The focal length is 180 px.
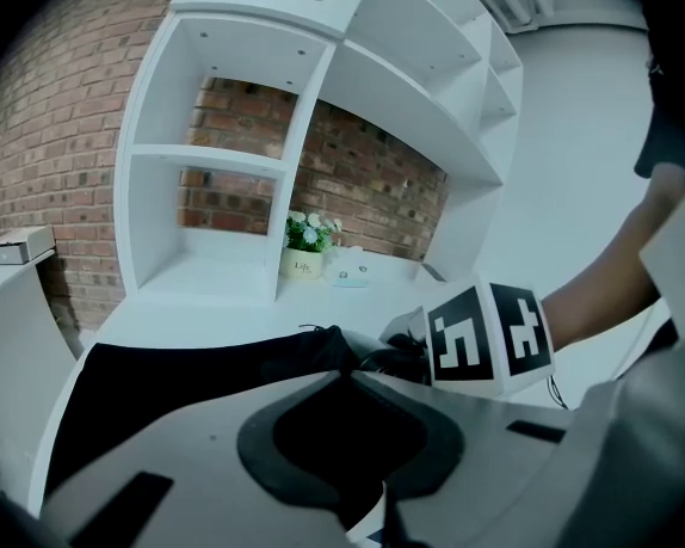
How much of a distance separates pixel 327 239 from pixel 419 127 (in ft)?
1.39

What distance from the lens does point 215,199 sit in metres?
0.46

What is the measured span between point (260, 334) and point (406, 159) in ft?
2.58

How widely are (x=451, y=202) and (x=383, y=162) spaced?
36.7 cm

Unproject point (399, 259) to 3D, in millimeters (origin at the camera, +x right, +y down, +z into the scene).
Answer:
(241, -62, 747)

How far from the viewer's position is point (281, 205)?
281 mm

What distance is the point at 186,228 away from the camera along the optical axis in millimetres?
395

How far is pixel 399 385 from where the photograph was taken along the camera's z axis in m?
0.09

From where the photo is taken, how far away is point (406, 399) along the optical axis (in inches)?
2.82

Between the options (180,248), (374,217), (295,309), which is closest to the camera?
(295,309)

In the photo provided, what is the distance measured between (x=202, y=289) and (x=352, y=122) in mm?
660

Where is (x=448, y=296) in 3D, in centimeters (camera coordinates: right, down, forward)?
(7.0, 1.5, 10.9)

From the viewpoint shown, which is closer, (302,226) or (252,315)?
(252,315)

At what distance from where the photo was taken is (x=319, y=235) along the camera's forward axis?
17.75 inches

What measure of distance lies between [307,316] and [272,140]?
1.697 feet

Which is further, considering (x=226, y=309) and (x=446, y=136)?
(x=446, y=136)

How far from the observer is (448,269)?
2.364ft

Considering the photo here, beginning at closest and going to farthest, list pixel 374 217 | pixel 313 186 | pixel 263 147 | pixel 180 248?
pixel 180 248 < pixel 263 147 < pixel 313 186 < pixel 374 217

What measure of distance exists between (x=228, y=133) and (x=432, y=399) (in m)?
0.68

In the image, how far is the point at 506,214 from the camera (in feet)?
1.68

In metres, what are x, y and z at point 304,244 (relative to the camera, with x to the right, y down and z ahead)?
(-0.097, -0.078, 0.460)

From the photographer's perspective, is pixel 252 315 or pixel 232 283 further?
pixel 232 283

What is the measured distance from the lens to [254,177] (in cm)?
48.3
